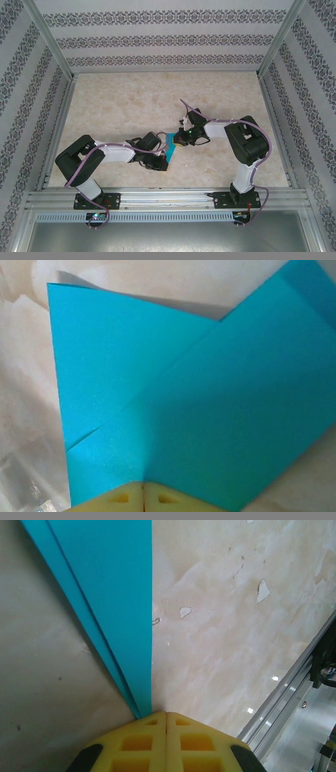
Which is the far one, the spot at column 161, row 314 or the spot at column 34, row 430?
the spot at column 34, row 430

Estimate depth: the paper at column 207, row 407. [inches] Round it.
3 in

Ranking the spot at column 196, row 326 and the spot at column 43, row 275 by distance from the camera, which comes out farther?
the spot at column 43, row 275

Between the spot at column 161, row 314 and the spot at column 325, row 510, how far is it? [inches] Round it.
2 in

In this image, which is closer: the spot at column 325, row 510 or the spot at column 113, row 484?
the spot at column 325, row 510

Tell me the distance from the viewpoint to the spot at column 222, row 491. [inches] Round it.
3 in

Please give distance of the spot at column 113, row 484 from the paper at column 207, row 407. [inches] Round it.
2 in

